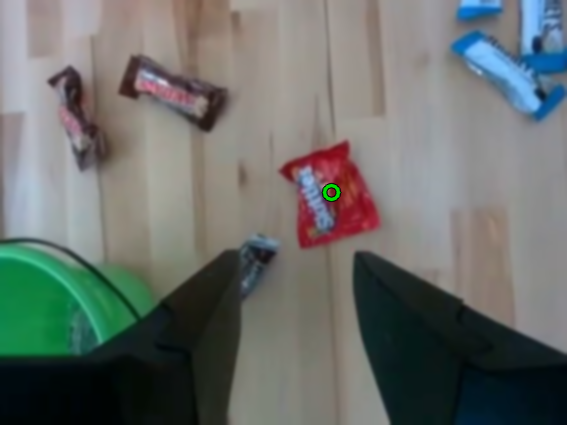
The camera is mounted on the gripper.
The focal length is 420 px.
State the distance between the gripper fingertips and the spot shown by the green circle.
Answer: 24.1 centimeters.
